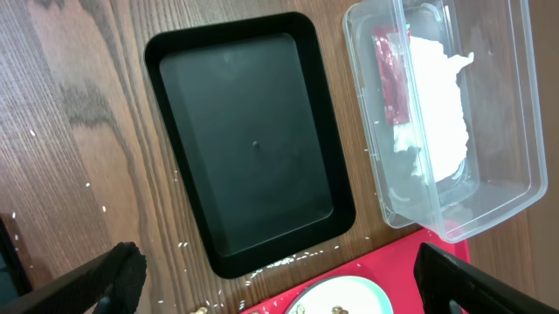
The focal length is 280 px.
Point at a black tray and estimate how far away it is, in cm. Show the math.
Location: (238, 75)
Edge pixels: (223, 23), (293, 253)
Apparent span = sqrt((293 - 223)**2 + (253 - 23)**2) = 240 px
Actual span ~ 28.3 cm
Depth = focal length * actual span / apparent span = 280 * 28.3 / 240 = 33.0 cm
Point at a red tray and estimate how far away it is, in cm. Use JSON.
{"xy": [385, 266], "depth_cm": 42.6}
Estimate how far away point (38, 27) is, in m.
0.277
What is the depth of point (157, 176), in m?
0.321
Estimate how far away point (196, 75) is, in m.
0.325
